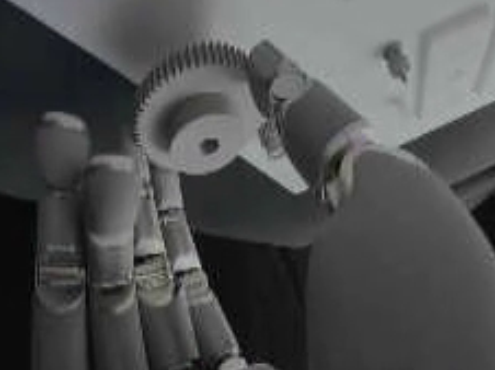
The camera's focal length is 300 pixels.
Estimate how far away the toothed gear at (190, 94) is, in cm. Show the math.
Physical span ≈ 5.2 cm
Edge pixels: (180, 49), (209, 171)
Span in pixels = √((209 - 180)² + (171 - 49)²) = 125 px
Distance = focal length · physical span / span in pixels = 300 · 5.2 / 125 = 12.5 cm
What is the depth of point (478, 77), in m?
0.210
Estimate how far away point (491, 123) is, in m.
0.334
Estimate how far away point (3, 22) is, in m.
0.098
